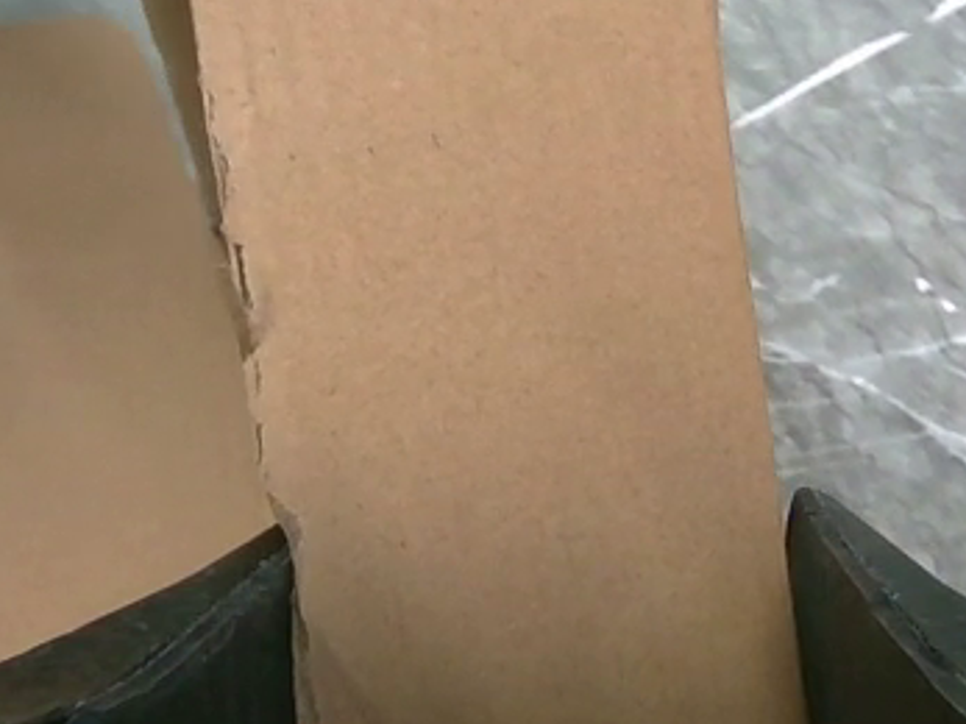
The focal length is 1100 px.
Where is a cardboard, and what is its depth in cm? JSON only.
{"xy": [463, 123], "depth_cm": 12.1}
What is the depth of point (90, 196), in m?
0.278
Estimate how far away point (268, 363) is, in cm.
11.5
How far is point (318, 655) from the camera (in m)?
0.117
